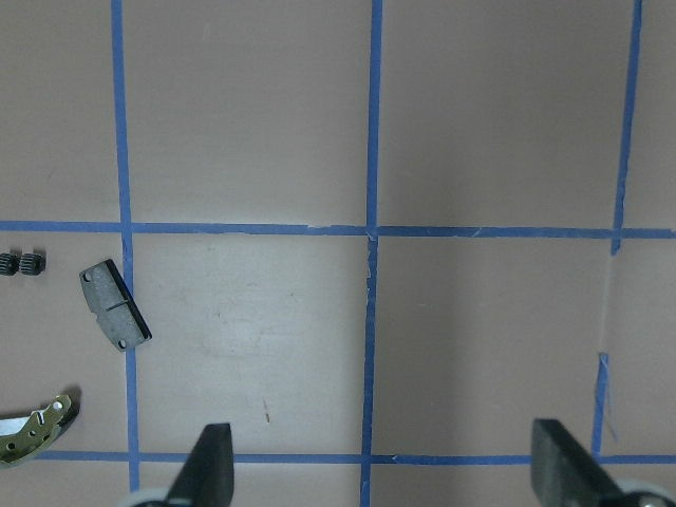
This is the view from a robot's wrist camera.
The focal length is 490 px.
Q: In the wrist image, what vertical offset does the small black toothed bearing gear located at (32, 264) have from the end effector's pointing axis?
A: up: 1.4 cm
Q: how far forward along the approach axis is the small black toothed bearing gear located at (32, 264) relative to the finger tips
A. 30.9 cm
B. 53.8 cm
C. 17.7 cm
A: A. 30.9 cm
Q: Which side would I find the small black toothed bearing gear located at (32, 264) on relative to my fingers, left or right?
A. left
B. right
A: A. left
